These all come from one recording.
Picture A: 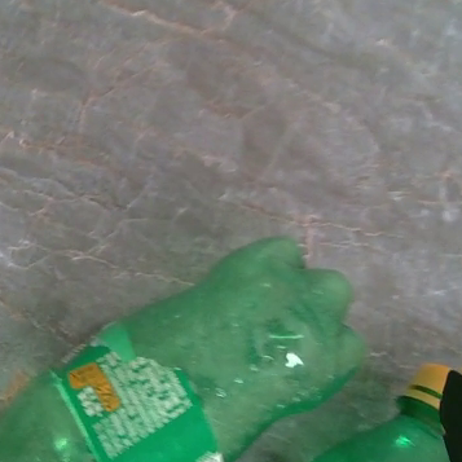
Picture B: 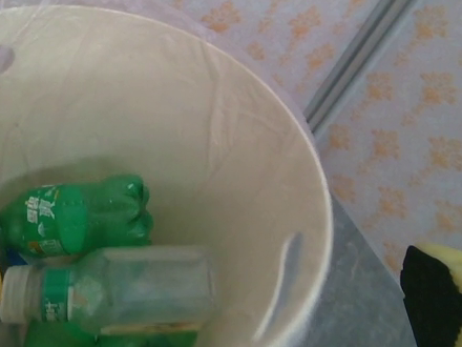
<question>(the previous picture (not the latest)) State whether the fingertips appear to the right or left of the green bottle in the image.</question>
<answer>right</answer>
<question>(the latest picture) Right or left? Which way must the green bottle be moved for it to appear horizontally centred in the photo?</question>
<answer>right</answer>
